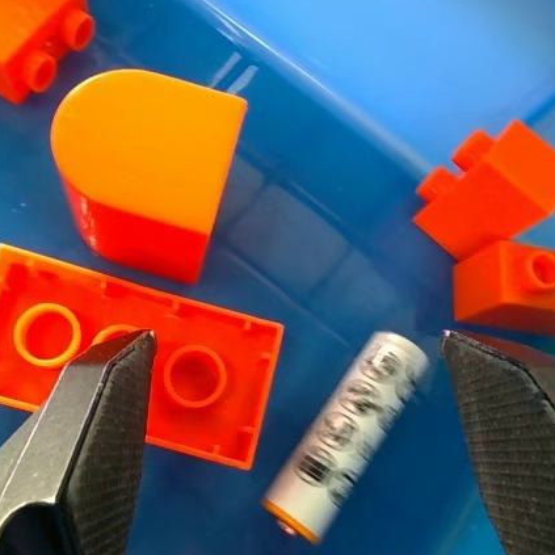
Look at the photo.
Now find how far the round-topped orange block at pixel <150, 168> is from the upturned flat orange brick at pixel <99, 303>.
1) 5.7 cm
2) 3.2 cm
2

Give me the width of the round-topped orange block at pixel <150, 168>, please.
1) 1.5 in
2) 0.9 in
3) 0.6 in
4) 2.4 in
1

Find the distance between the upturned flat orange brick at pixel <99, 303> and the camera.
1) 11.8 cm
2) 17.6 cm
1

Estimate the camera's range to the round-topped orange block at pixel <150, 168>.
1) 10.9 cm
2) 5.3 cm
1

